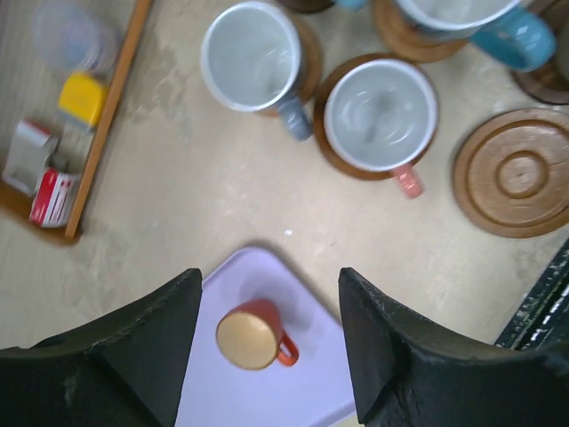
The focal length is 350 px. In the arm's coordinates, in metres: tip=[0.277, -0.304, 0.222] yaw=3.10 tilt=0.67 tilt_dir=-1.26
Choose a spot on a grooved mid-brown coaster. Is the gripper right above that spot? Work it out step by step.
Grooved mid-brown coaster: pixel (510, 175)
Spot straight below the gripper: (333, 199)
Offset right in the image ≈ 0.152 m
Offset up in the image ≈ 0.028 m
Image right, in the arm's axes = (cos(yaw), sin(yaw)) = (cos(3.10), sin(3.10)) = (-0.999, 0.042)
Image up, in the arm's axes = (-sin(yaw), cos(yaw)) = (-0.042, -0.999)
Move = offset right × image right + offset up × image up = 0.152 × (-0.999, 0.042) + 0.028 × (-0.042, -0.999) = (-0.153, -0.022) m
Goal = tip + move = (0.277, -0.304) + (-0.153, -0.022) = (0.124, -0.326) m
Length of the move = √((-0.153)² + (-0.022)²) = 0.155 m
Lined up (within 0.02 m)? 0.155 ≥ 0.02, so no
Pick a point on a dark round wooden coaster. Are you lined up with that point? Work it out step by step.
Dark round wooden coaster: pixel (544, 84)
Spot straight below the gripper: (333, 199)
Offset right in the image ≈ 0.167 m
Offset up in the image ≈ 0.101 m
Image right, in the arm's axes = (cos(yaw), sin(yaw)) = (cos(3.10), sin(3.10)) = (-0.999, 0.042)
Image up, in the arm's axes = (-sin(yaw), cos(yaw)) = (-0.042, -0.999)
Move = offset right × image right + offset up × image up = 0.167 × (-0.999, 0.042) + 0.101 × (-0.042, -0.999) = (-0.171, -0.094) m
Goal = tip + move = (0.277, -0.304) + (-0.171, -0.094) = (0.106, -0.398) m
Length of the move = √((-0.171)² + (-0.094)²) = 0.195 m
Lined up (within 0.02 m)? 0.195 ≥ 0.02, so no
